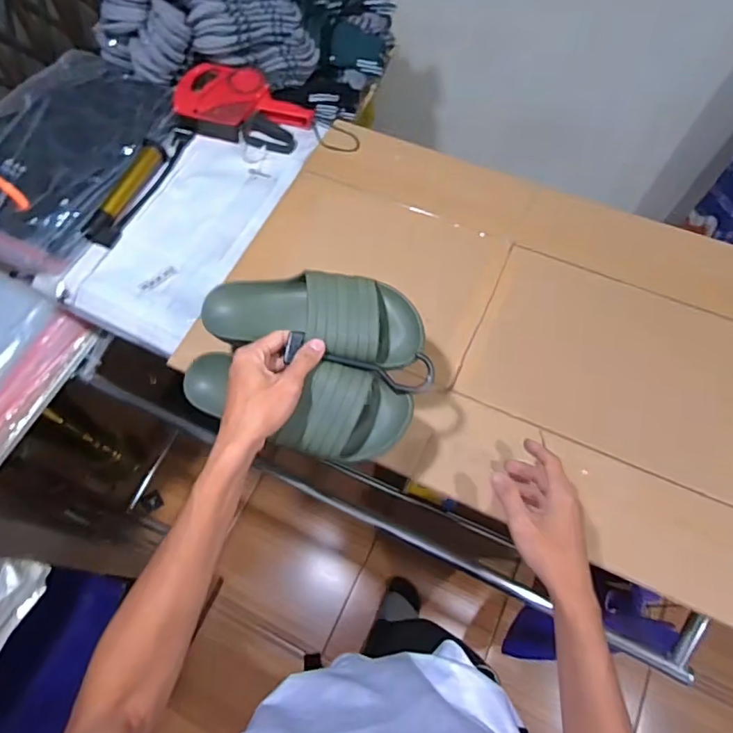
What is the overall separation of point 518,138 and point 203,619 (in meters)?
1.90

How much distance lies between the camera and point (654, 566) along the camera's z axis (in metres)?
0.62

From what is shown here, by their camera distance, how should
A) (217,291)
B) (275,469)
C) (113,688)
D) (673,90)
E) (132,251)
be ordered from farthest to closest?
(673,90)
(275,469)
(132,251)
(217,291)
(113,688)

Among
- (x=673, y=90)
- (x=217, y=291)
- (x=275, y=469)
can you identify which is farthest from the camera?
(x=673, y=90)

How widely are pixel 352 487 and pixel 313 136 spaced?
905mm

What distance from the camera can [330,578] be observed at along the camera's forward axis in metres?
1.57

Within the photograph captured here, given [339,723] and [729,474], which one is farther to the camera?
[729,474]

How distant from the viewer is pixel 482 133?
198.1 centimetres

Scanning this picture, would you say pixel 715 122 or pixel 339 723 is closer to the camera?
pixel 339 723

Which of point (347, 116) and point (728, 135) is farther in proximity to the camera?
point (728, 135)

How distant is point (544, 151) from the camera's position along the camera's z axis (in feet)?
6.33

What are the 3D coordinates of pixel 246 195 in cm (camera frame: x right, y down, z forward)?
(-19.2, -27.3, 85.0)

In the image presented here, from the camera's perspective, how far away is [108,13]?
0.88m

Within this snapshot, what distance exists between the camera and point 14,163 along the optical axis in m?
0.83

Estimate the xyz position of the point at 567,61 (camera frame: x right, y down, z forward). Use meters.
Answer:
(0.646, -0.982, 1.709)

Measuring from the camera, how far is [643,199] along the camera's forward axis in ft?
6.04

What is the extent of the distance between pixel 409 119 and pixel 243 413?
5.120 feet

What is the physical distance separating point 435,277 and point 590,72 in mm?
1363

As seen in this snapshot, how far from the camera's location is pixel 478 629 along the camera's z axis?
4.819 feet

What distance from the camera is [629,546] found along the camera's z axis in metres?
0.64

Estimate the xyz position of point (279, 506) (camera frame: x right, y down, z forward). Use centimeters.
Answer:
(-26.3, 42.3, 160.1)

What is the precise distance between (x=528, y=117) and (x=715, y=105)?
1.857 ft

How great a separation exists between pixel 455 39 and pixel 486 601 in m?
1.76
